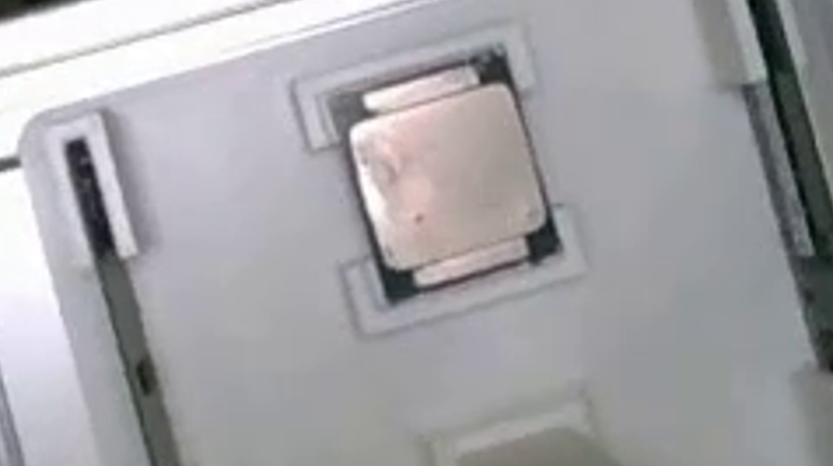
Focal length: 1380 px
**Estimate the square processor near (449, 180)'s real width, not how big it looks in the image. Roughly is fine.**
4 cm

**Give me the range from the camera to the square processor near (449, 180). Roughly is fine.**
34 cm

